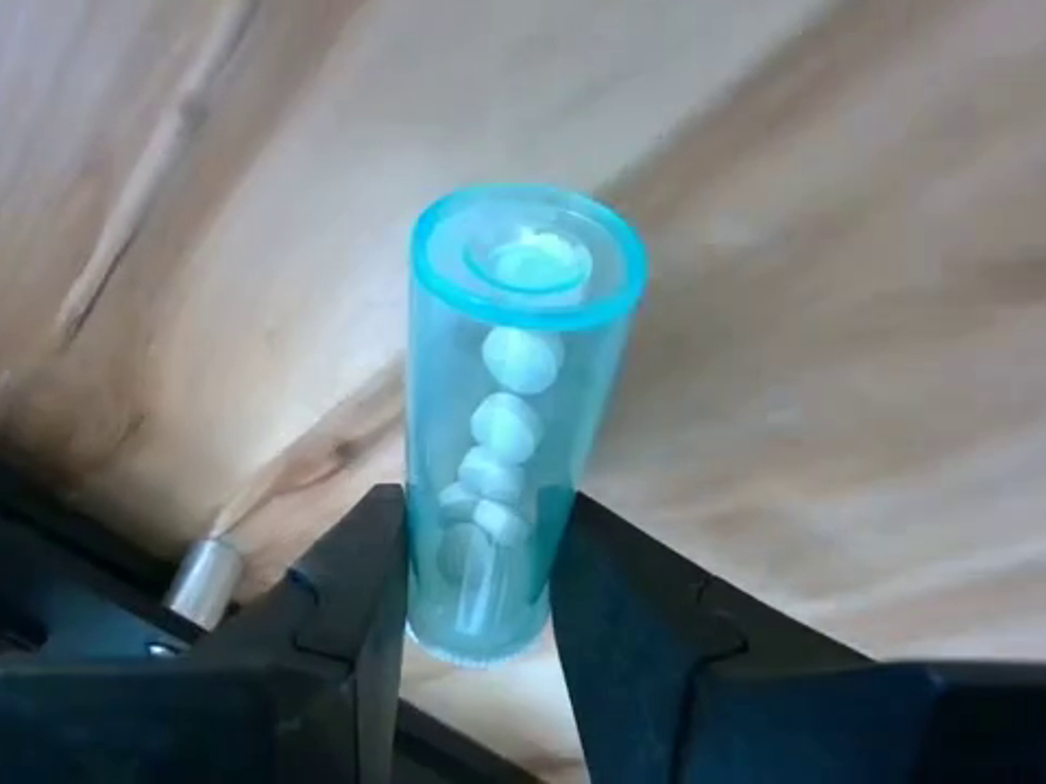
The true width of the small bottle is 22 mm.
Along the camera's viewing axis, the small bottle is 71 mm out.
